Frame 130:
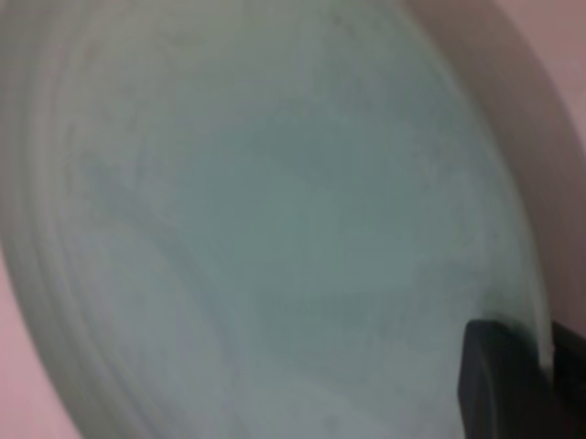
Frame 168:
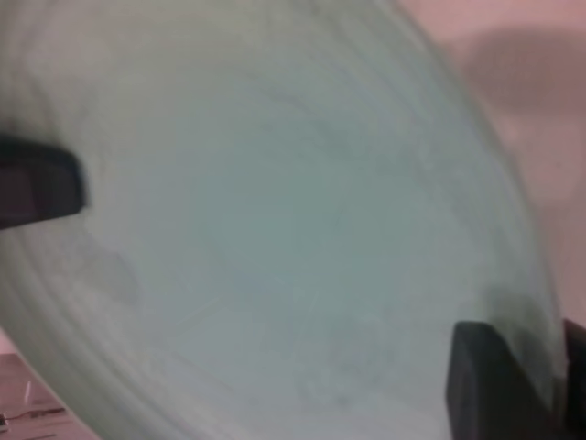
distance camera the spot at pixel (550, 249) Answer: 19.7 cm
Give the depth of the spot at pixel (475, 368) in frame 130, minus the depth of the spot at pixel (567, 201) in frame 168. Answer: -8.6 cm
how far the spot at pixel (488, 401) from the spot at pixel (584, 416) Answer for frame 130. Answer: 2.6 cm
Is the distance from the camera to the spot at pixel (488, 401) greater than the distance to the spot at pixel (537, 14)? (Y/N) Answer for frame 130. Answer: N
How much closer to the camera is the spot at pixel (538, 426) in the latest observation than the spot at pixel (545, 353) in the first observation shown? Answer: 3.3 cm
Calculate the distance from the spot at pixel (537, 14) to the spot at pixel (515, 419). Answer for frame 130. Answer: 8.4 cm
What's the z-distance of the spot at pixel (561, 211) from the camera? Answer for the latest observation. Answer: 19.5 cm
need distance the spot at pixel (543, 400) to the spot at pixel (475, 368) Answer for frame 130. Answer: 1.6 cm
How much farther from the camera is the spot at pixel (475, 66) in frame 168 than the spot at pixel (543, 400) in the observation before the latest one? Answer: 12.9 cm
